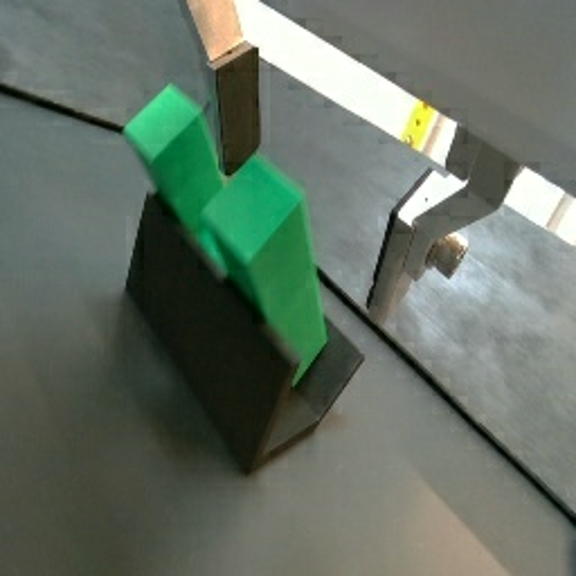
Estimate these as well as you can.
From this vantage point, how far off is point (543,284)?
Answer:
Roughly 35.4 cm
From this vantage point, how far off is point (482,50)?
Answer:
Roughly 5.8 cm
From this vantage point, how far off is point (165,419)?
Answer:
Roughly 15.9 cm
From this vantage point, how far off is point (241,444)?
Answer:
Roughly 16.0 cm
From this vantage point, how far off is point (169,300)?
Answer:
Roughly 19.0 cm
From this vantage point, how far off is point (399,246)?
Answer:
Roughly 10.4 cm
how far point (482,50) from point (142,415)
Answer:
Roughly 15.3 cm
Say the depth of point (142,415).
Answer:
Roughly 15.5 cm
